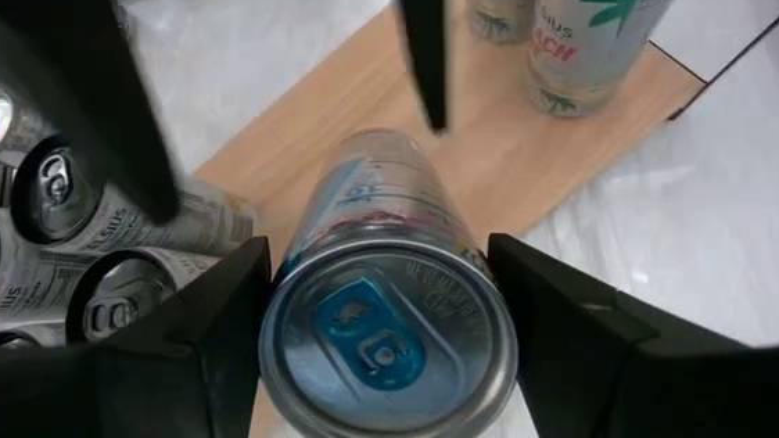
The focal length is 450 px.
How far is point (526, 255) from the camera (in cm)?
9.5
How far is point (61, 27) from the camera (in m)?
0.101
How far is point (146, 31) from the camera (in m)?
0.490
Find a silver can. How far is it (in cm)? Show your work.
Position in the image: (390, 347)
Opposite edges: (277, 283), (492, 283)
Span in pixels = 492 - 277 = 215 px
True span ≈ 4.0 cm
Depth = focal length * true span / span in pixels = 450 * 4.0 / 215 = 8.4 cm
